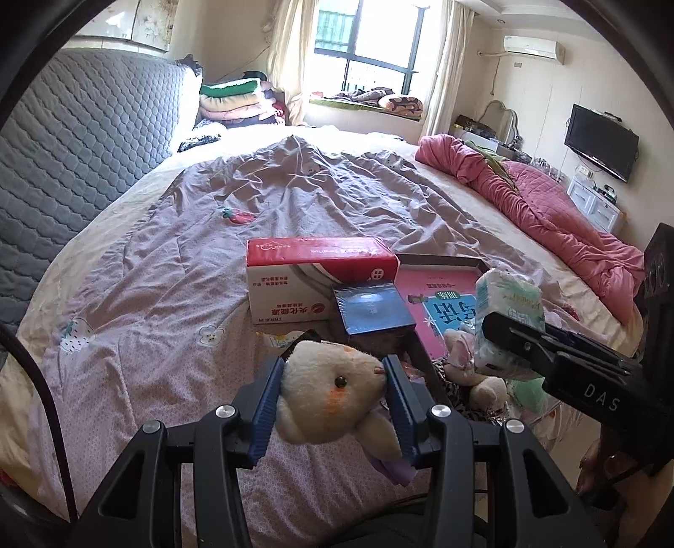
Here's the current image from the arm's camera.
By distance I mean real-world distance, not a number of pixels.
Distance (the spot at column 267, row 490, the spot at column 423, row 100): 356.8 centimetres
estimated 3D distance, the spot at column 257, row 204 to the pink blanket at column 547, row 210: 98.9 centimetres
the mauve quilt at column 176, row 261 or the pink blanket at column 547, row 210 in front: The mauve quilt
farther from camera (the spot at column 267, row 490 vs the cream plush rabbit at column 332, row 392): The spot at column 267, row 490
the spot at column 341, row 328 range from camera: 25.8 centimetres
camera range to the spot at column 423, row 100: 237.4 centimetres
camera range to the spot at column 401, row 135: 264.7 centimetres
